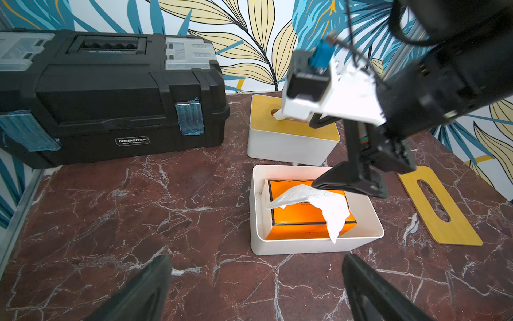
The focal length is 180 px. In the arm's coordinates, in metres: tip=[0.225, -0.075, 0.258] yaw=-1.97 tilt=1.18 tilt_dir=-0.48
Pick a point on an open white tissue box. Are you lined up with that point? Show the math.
Open white tissue box: pixel (291, 247)
Where the gripper would land if lowered straight down: (228, 302)
Gap right in the picture ≈ 0.099 m
Gap up in the picture ≈ 0.068 m
Picture right, in the arm's axes = (cos(yaw), sin(yaw)) = (cos(-1.97), sin(-1.97)) = (-0.389, -0.921)
Picture up, in the arm's axes = (-sin(yaw), cos(yaw)) = (0.921, -0.389)
Move = gap right × picture right + gap up × picture up = 0.099 × (-0.389, -0.921) + 0.068 × (0.921, -0.389) = (0.024, -0.118) m
Goal = tip + move = (0.225, -0.075) + (0.024, -0.118) = (0.249, -0.193) m
Length of the move = √(0.024² + (-0.118)²) = 0.120 m
Lined up (within 0.02 m)? 0.120 ≥ 0.02, so no
